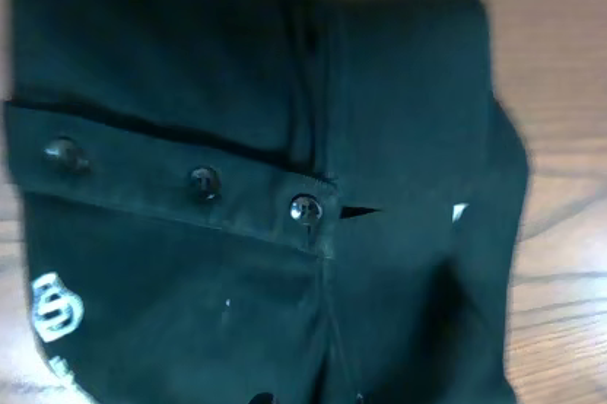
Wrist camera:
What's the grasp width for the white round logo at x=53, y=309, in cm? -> 2.4cm
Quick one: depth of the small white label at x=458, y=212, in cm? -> 25.6cm
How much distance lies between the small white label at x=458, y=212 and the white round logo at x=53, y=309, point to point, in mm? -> 204mm
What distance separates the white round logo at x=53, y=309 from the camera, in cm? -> 20.7cm
